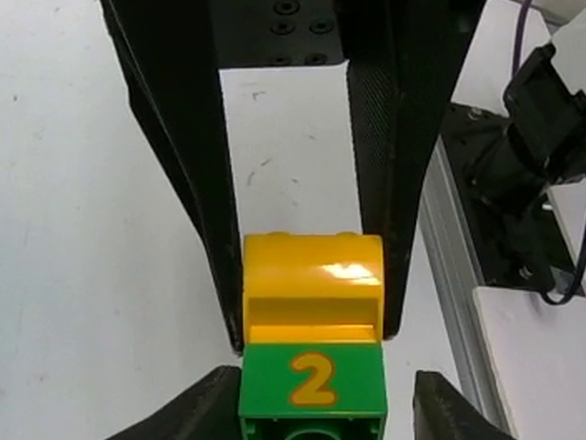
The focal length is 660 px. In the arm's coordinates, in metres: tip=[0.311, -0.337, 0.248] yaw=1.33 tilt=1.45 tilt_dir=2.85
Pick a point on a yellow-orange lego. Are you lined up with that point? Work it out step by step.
Yellow-orange lego: at (313, 287)
Where the gripper would land if lowered straight down: (327, 384)
Gap right in the image ≈ -0.008 m
Gap up in the image ≈ 0.017 m
Image right, in the arm's axes = (cos(yaw), sin(yaw)) = (cos(1.33), sin(1.33)) = (0.238, 0.971)
Image up, in the arm's axes = (-sin(yaw), cos(yaw)) = (-0.971, 0.238)
Move = gap right × image right + gap up × image up = -0.008 × (0.238, 0.971) + 0.017 × (-0.971, 0.238) = (-0.018, -0.004) m
Target = tip + move = (0.311, -0.337) + (-0.018, -0.004) = (0.293, -0.341) m
Length of the move = √((-0.018)² + (-0.004)²) = 0.018 m
Lined up (within 0.02 m)? 0.018 < 0.02, so yes
